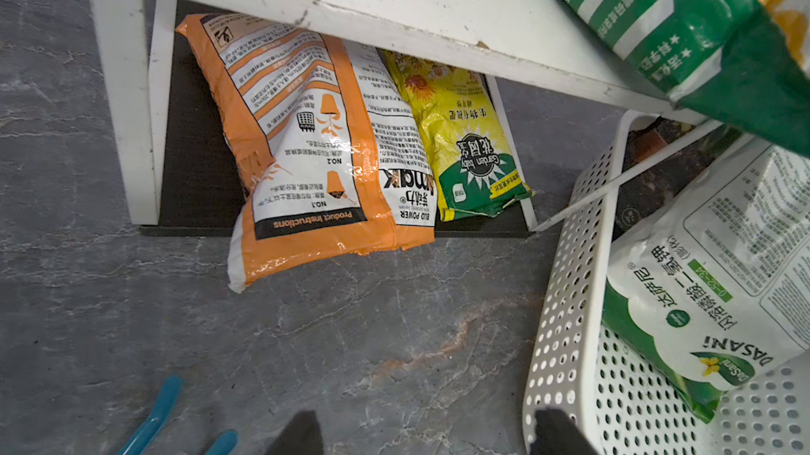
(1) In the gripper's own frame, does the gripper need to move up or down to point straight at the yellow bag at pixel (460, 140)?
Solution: Shift down.
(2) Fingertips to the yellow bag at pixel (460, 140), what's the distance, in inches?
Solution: My estimate: 10.0 inches.
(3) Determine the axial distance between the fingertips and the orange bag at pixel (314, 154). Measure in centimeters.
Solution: 14.3 centimeters.
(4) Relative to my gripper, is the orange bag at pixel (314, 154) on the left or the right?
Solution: Left, I think.
